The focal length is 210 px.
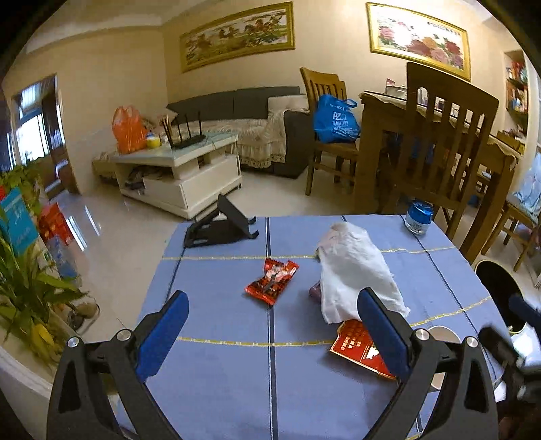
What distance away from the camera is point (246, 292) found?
0.300 metres

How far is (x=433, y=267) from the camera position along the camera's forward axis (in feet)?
1.014

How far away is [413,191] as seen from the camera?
0.717m

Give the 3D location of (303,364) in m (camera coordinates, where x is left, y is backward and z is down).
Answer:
(-0.038, -0.210, 0.156)

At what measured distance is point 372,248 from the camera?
9.22 inches

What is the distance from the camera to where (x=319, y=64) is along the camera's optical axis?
1.674 m

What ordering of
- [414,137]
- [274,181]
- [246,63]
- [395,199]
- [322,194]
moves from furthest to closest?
[246,63] > [274,181] > [322,194] > [395,199] > [414,137]

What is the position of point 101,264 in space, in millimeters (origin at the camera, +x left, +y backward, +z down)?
(1097, -991, 200)

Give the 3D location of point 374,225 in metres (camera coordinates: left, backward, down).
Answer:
(-0.224, -0.414, -0.017)

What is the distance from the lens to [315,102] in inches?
43.84

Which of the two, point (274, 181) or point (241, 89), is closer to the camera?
point (274, 181)

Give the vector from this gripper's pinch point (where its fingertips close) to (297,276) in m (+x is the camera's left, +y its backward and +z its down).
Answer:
(-0.040, -0.191, 0.033)

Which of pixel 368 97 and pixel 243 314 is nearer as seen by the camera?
pixel 243 314

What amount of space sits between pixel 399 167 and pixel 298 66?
6.388 ft

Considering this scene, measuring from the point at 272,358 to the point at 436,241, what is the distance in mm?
427

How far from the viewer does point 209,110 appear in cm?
234.3

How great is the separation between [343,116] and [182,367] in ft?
4.852

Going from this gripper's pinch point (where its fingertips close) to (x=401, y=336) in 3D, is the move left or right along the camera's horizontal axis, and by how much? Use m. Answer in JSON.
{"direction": "right", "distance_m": 0.051}

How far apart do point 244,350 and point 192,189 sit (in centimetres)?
116.6

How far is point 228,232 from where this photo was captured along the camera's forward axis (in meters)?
0.405

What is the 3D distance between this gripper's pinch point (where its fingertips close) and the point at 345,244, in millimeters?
141

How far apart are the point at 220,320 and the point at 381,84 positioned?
2401 millimetres

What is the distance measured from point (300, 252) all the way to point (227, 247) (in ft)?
0.448

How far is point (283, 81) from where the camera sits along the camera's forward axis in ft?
6.443

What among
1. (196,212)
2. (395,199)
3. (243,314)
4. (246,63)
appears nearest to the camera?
(243,314)

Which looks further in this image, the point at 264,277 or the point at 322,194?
the point at 322,194

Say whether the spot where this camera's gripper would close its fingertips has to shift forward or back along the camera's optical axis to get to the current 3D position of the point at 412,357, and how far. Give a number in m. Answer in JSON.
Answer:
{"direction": "back", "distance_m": 0.077}
